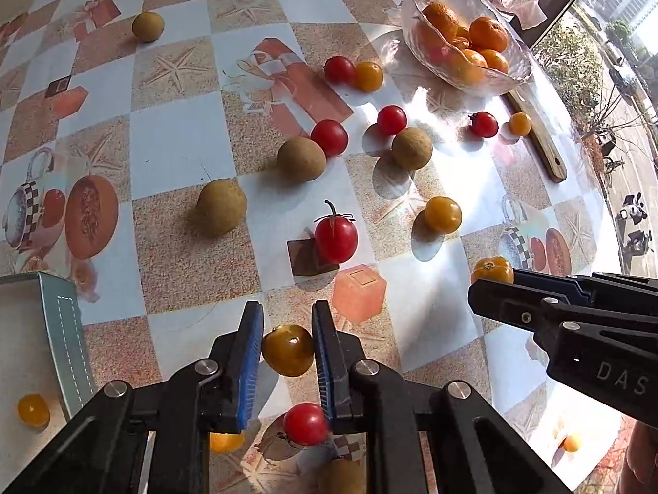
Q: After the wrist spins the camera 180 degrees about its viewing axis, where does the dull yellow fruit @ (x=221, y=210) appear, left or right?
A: right
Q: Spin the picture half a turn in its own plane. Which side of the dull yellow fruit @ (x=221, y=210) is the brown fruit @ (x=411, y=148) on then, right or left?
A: left
